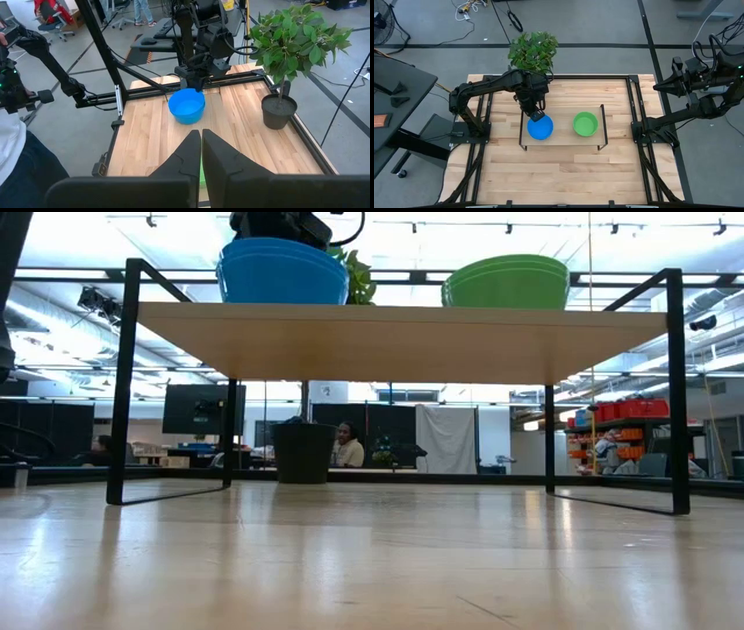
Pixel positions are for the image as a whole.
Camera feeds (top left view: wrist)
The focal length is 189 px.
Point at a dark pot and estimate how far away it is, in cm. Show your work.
Pixel: (278, 111)
Opposite edges: (279, 94), (279, 129)
Size in the image = 129 - 94 = 35 px
True size ~ 12.9 cm
Distance from the camera = focal length * true size / size in the image = 189 * 12.9 / 35 = 69.7 cm
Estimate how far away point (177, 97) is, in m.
0.636
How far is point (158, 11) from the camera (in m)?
4.471
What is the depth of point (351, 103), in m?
1.841
